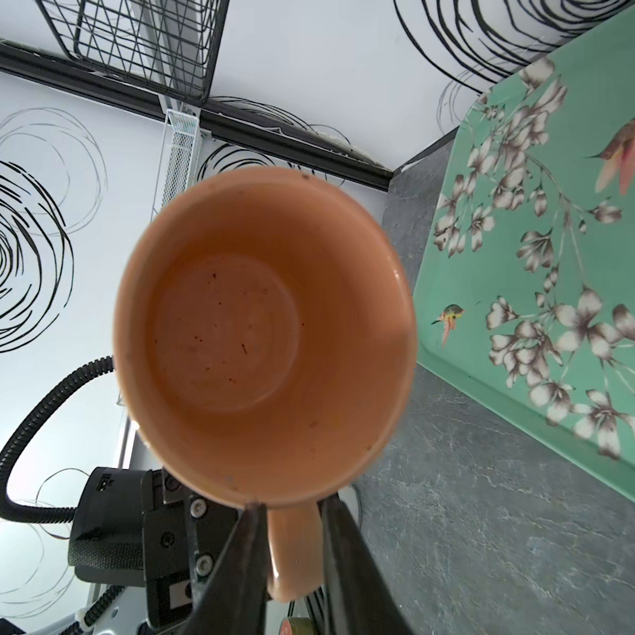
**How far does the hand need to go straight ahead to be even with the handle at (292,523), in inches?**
0.3 in

